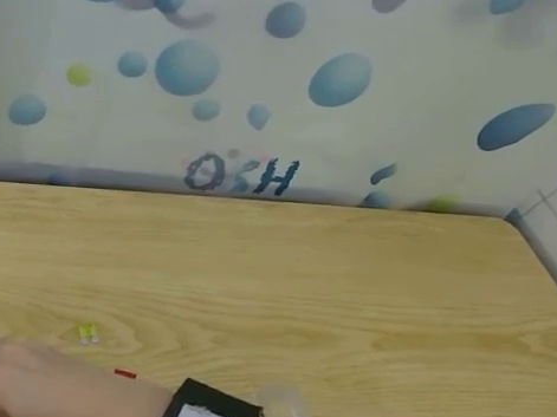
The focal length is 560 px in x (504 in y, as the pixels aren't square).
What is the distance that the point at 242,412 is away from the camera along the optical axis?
1.096ft

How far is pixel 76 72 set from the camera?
513 millimetres

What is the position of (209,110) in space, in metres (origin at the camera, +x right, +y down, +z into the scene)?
(-0.069, -0.109, 0.584)

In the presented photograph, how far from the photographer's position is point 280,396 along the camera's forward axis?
483 mm

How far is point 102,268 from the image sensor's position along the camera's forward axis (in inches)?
20.55

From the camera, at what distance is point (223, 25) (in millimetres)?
524

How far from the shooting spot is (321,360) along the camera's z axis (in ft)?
1.748

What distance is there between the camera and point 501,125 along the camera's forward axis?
0.643 m

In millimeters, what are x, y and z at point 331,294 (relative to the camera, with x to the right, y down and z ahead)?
(51, 98, 608)

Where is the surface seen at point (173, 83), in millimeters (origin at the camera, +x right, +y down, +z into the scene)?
(-100, -134, 552)

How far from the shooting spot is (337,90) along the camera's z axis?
0.609 m

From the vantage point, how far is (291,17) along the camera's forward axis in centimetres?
53.0
